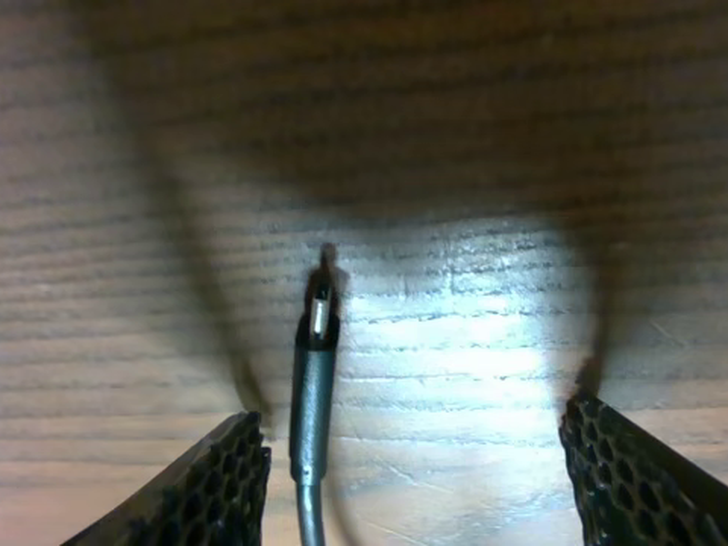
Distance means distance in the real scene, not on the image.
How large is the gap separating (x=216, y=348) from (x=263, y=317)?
0.041 ft

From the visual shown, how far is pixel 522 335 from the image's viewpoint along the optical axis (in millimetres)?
81

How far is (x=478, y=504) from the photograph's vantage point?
4.49 inches

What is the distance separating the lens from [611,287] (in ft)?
0.241

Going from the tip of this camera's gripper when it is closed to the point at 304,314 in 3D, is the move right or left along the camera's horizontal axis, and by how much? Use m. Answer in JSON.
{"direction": "left", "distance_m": 0.017}

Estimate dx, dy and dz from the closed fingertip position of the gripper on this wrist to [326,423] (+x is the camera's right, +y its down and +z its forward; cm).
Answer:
(-1.4, -0.5, 0.2)

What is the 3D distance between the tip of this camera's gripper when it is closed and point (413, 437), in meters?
0.006

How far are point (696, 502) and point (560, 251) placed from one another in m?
0.036

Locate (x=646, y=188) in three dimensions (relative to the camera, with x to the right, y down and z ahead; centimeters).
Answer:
(3.8, -1.1, 6.3)

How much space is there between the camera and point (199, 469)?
0.079 m

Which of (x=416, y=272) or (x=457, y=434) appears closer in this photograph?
(x=416, y=272)

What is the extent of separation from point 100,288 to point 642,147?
8.4cm

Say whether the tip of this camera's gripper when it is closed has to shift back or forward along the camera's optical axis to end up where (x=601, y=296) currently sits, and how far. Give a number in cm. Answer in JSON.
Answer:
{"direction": "back", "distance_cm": 2.0}

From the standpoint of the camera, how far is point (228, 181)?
6.9 centimetres

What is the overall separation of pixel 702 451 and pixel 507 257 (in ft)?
0.217

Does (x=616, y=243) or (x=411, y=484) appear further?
(x=411, y=484)

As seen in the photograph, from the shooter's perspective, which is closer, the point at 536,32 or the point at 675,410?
the point at 536,32

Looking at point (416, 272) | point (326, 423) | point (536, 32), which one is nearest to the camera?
point (536, 32)

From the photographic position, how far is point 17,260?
0.082 m

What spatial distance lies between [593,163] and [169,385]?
0.084 metres

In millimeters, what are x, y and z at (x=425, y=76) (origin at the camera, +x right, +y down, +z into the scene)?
(7, -23, 58)

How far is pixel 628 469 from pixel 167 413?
85 mm

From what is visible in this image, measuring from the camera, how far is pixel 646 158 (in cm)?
6.1

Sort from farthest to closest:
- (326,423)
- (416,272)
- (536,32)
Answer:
(326,423)
(416,272)
(536,32)

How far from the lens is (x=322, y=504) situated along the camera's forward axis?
0.120 metres

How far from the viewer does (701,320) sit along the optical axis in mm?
76

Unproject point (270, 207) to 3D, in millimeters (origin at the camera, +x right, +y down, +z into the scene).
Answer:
(-13, -9, 71)
